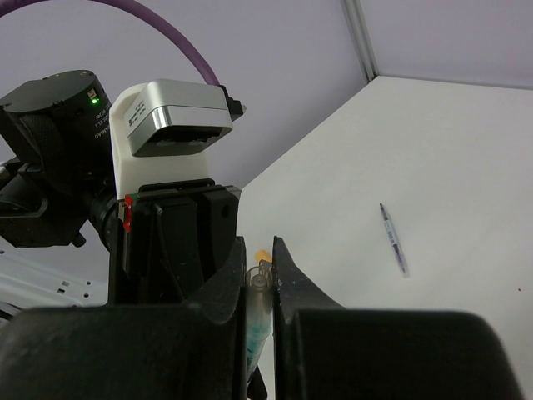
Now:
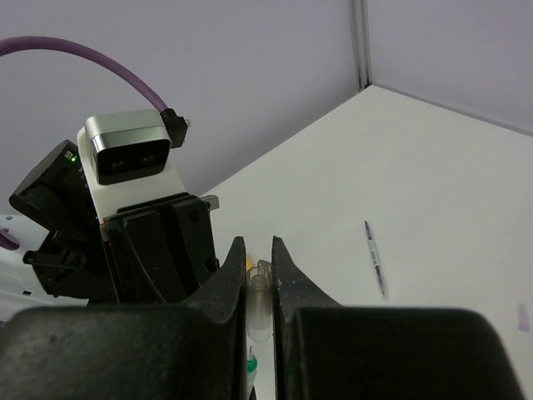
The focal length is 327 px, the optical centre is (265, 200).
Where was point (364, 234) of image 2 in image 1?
[379, 215]
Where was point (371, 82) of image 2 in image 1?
[377, 74]
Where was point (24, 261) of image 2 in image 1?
moved
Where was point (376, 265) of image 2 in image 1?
[394, 243]
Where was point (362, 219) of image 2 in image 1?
[377, 202]
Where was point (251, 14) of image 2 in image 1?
[246, 27]
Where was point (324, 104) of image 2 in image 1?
[333, 102]
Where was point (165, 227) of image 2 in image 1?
moved
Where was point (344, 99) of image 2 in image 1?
[353, 95]
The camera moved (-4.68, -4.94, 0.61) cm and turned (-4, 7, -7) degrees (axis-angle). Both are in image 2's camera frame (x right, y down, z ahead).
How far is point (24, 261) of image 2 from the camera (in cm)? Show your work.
In image 1: it moved, so can't triangulate
Depth ≈ 28.4 cm
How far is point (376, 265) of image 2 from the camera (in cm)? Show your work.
In image 1: (394, 243)
Lens distortion: small
Corrected for the turn = (394, 243) rotated by (4, -7, 7) degrees = (345, 231)
Shift in y = 231 - 265 = -34 px
Pixels from centre = 231 - 200 = 31 px
Depth = (focal length * move down - pixels from centre * move ahead) / shift = (327 * (-4.94) - 31 * 0.61) / (-34) = (-1615.38 - 18.91) / (-34) = -1634.29 / (-34) = 48.1 cm
